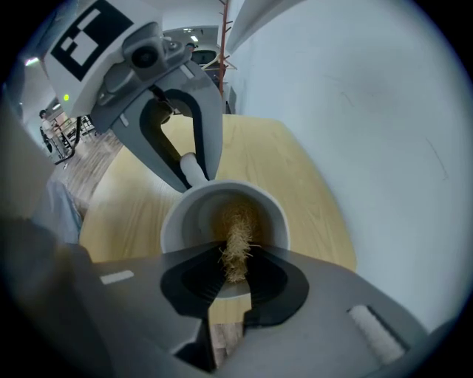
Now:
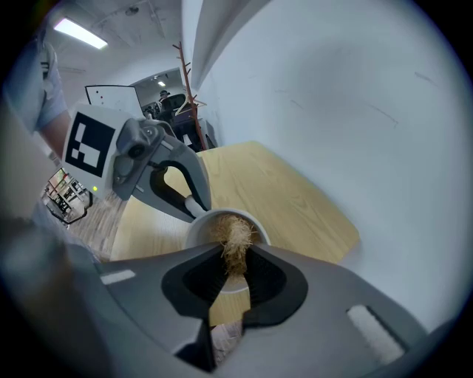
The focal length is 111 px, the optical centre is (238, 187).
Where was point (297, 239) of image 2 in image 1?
[299, 251]
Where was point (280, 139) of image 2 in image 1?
[312, 129]
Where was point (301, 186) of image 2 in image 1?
[318, 190]
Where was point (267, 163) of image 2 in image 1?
[289, 151]
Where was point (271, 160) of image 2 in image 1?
[294, 149]
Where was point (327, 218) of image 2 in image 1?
[334, 236]
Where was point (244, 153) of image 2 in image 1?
[265, 131]
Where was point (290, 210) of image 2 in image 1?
[300, 215]
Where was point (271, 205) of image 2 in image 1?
[282, 202]
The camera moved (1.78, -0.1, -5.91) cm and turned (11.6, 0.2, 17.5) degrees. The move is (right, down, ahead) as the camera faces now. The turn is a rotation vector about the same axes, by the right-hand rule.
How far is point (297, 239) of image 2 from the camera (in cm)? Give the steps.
Same point in image 1: (299, 251)
Lens distortion: too large to triangulate
Estimated depth ≈ 20.2 cm
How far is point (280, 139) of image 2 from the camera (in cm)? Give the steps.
Same point in image 1: (312, 129)
Lens distortion: too large to triangulate
Estimated depth ≈ 38.8 cm
